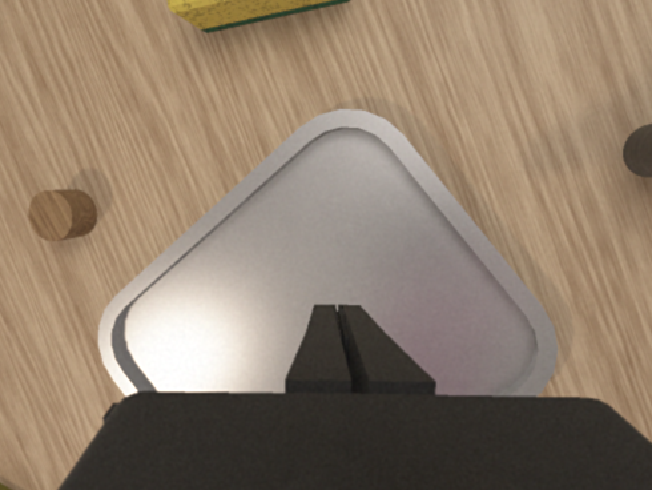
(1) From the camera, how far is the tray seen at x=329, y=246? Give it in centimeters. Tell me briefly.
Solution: Looks like 24.9 centimetres.
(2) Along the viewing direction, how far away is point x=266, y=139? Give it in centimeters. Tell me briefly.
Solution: About 25.2 centimetres.
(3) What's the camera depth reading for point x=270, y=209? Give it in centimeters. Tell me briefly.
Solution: Roughly 25.3 centimetres from the viewpoint.
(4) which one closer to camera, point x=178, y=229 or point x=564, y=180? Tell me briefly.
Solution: Point x=564, y=180.
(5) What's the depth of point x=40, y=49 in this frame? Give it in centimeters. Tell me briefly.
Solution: It's 26.9 centimetres away.
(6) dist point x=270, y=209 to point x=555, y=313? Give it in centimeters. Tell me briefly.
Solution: My estimate is 13.5 centimetres.
